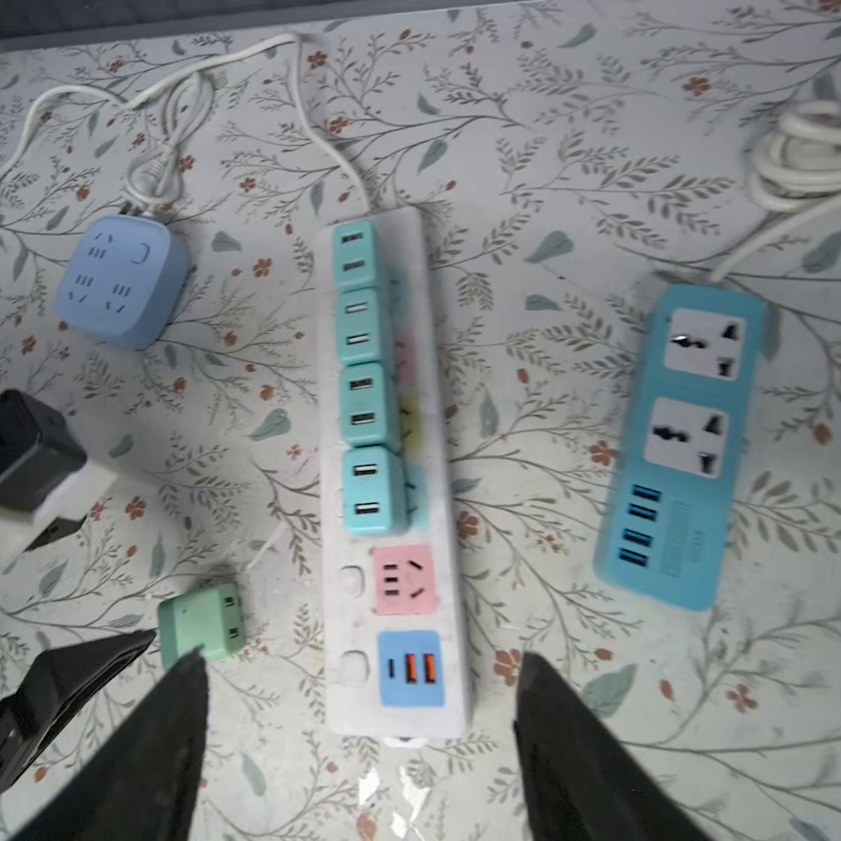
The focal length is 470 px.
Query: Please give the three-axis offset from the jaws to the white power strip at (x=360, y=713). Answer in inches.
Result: 0.1 to the right; 6.4 down; 3.7 forward
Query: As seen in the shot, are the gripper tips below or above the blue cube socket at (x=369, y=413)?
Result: Below
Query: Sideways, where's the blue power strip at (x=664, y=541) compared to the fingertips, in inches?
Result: 6.0 to the right
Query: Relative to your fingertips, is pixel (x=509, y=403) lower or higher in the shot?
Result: Higher
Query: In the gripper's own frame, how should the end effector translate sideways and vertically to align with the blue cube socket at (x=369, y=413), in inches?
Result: 0.3 to the right; 1.0 down
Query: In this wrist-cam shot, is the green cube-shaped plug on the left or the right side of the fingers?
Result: left
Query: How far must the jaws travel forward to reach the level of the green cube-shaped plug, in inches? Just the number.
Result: 5.8
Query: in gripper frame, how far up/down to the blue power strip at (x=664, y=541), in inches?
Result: 2.9 down
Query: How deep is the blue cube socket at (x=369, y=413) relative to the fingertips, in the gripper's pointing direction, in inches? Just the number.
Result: 6.1
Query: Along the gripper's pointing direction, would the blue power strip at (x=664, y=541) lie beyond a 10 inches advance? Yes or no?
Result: No
